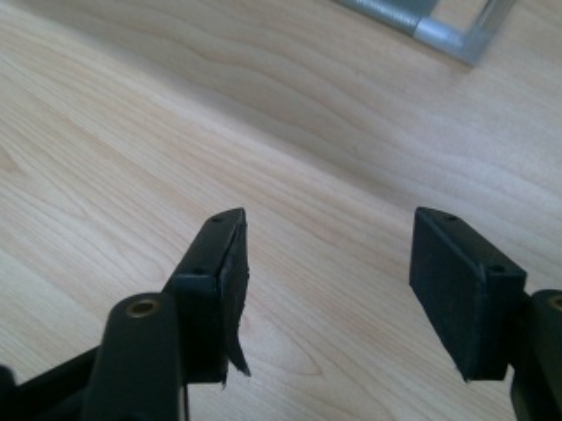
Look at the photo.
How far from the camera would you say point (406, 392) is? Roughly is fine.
around 168 mm

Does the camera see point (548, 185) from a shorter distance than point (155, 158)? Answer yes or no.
yes

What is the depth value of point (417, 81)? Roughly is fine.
around 191 mm

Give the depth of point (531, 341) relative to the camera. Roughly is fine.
around 63 mm

